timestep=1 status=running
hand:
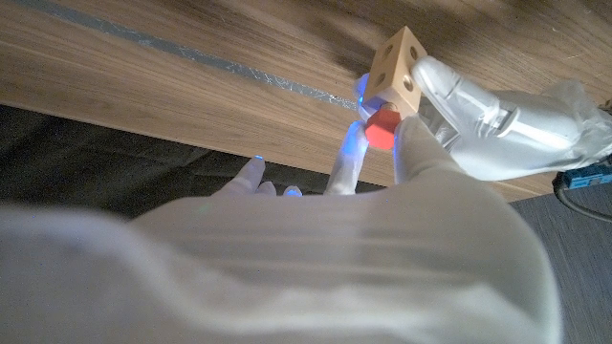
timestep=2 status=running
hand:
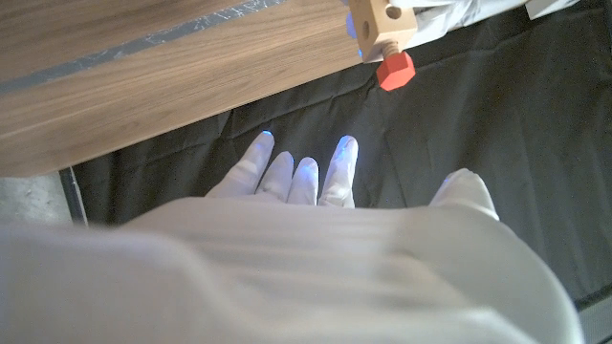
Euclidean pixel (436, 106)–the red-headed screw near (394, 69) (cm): 54.6
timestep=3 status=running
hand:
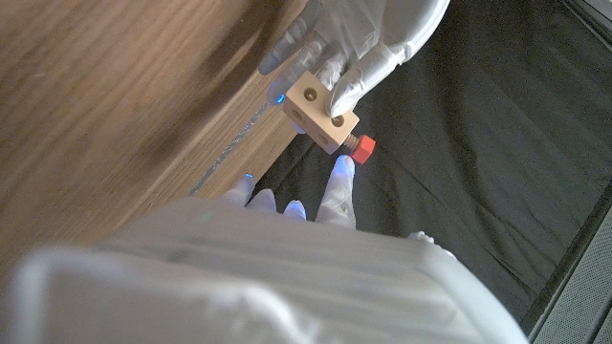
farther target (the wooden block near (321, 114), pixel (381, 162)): pixel (381, 162)
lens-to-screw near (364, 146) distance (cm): 16.8
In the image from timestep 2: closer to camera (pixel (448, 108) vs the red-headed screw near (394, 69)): red-headed screw near (394, 69)
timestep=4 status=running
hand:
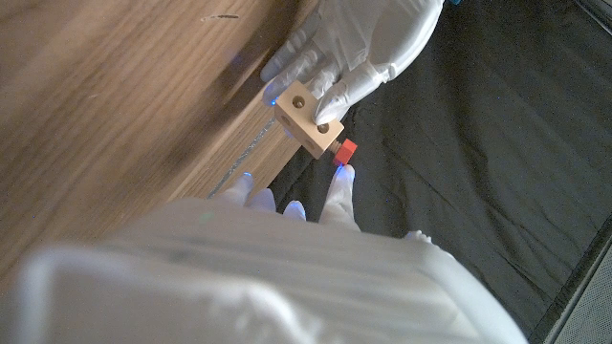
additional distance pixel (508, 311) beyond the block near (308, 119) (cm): 37.5
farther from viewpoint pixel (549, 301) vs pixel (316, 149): pixel (549, 301)
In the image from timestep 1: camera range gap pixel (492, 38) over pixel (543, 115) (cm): 10.5
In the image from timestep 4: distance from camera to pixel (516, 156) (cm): 63.8
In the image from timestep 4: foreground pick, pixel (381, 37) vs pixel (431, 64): pixel (381, 37)
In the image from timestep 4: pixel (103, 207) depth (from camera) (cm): 20.1
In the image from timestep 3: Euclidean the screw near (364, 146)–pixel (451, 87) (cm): 68.8
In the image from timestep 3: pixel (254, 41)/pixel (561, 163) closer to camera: pixel (254, 41)
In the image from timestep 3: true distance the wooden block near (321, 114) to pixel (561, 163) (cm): 88.6
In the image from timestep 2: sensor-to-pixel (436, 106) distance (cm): 58.9
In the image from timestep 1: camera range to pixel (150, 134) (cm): 45.8
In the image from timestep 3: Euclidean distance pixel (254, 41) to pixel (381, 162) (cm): 48.2
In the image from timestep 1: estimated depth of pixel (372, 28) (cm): 24.2
